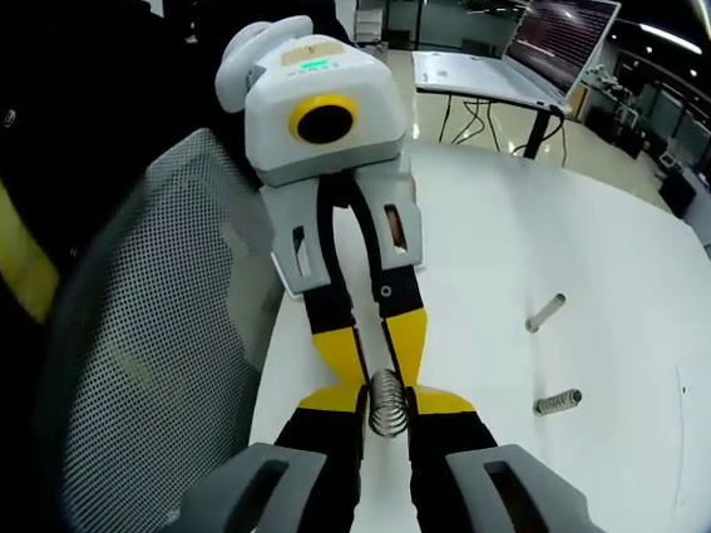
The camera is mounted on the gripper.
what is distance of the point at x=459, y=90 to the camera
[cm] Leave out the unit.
30.6

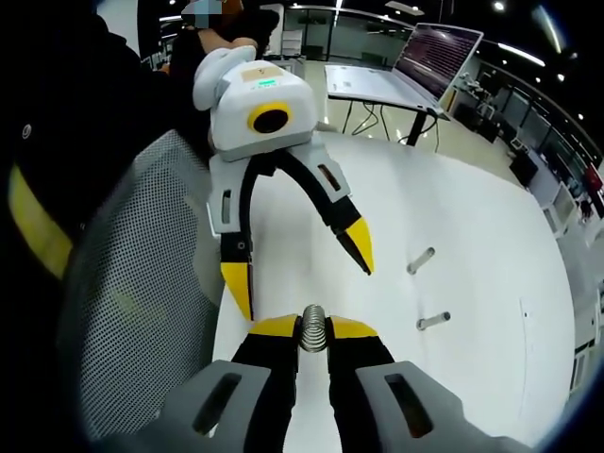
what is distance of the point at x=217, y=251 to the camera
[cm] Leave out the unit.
26.9

